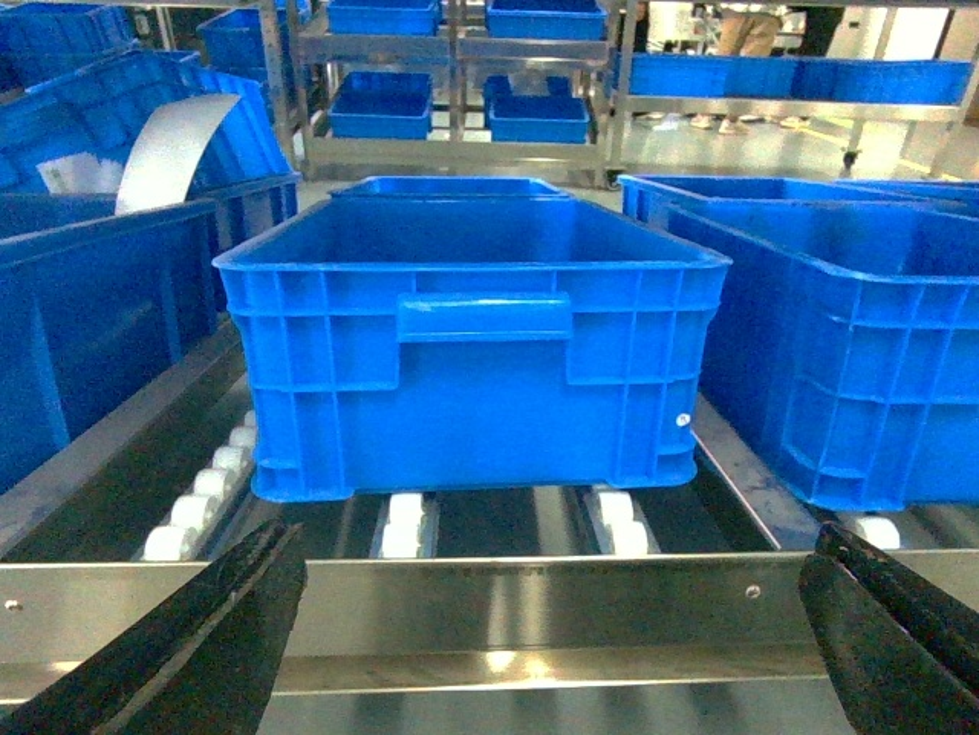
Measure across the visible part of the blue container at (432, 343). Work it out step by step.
Physical size ~ 28.9 cm
Opposite edges: (247, 352), (704, 332)
Apparent size = sqrt((704 - 247)**2 + (352 - 332)**2) = 457 px
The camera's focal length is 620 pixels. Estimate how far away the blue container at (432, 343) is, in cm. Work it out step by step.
Depth = focal length * physical size / apparent size = 620 * 28.9 / 457 = 39.2 cm
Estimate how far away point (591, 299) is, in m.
0.38
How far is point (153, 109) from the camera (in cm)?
76.9
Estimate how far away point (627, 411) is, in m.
0.41
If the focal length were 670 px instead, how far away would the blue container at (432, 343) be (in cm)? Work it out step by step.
Depth = focal length * physical size / apparent size = 670 * 28.9 / 457 = 42.4 cm
